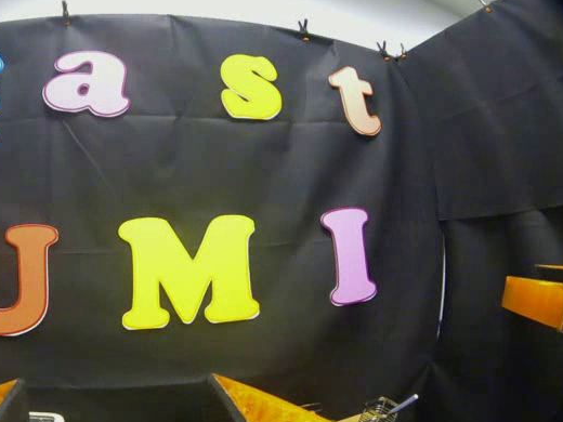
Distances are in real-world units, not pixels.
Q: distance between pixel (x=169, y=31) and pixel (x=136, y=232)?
I get 66.4 cm.

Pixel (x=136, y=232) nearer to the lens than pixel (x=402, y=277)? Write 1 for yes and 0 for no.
1

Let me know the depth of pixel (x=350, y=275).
Its depth is about 93.8 cm.

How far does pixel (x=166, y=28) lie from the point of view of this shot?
Estimated at 84.8 cm.

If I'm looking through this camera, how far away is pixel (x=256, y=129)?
I'd estimate 89.8 cm.

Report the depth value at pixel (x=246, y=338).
78.0 cm, roughly.

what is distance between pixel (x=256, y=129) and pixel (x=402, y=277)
They're about 62.6 cm apart.

